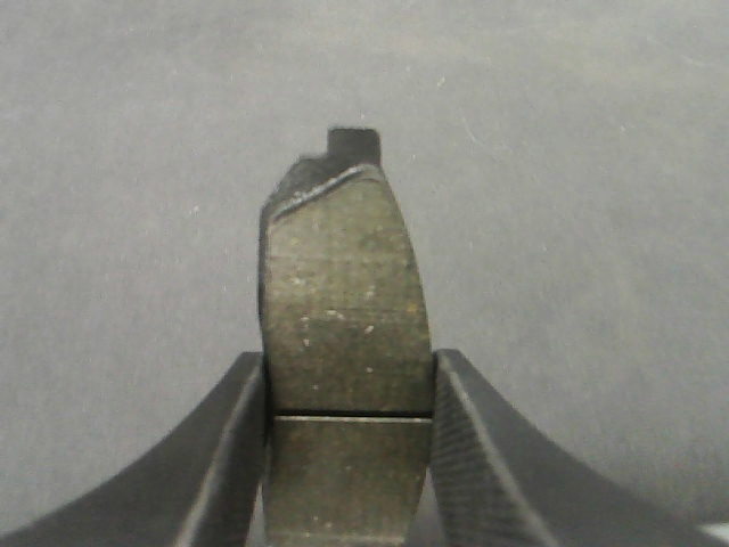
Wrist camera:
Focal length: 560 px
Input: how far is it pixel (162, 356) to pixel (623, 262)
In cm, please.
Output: 25.1
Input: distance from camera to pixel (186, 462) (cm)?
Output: 8.1
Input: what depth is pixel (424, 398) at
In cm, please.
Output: 11.6
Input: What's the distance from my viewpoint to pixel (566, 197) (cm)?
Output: 34.0
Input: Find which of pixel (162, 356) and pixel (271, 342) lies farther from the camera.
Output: pixel (162, 356)
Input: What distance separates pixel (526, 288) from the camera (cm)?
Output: 30.4
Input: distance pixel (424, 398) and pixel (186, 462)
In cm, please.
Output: 5.3
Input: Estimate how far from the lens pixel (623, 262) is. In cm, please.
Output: 31.5
